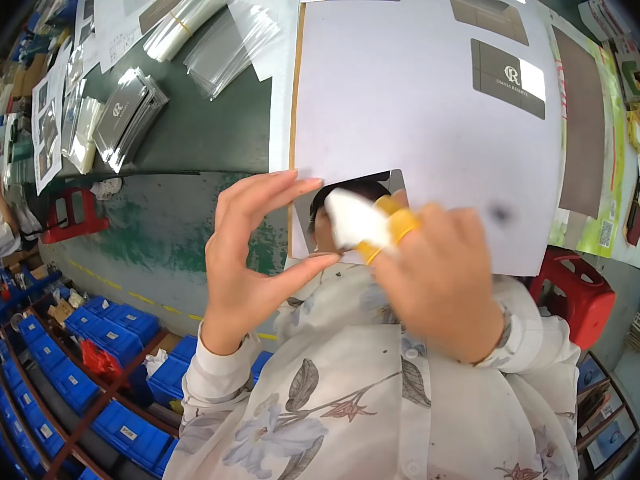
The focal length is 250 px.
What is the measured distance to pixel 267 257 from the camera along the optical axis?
284 millimetres

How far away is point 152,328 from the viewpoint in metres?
1.24

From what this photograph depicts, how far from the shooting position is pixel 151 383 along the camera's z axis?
2.838 feet

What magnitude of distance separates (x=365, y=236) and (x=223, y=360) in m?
0.18

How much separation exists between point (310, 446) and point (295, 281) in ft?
0.43

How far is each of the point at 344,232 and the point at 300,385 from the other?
13.6 cm

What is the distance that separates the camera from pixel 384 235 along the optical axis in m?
0.15

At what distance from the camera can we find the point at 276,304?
0.19 meters

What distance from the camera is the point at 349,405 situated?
16.1 centimetres

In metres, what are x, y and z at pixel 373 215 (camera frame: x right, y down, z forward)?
(0.036, -0.016, 0.162)

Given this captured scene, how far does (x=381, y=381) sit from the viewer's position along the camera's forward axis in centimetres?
18.1

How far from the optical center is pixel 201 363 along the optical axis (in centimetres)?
21.2

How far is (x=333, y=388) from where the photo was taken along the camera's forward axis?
17.7 cm

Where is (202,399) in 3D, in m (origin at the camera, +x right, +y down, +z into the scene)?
(-0.145, 0.193, 0.227)

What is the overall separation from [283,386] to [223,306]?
0.307 ft

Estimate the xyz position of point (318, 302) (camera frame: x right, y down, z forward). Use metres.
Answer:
(-0.002, 0.086, 0.335)
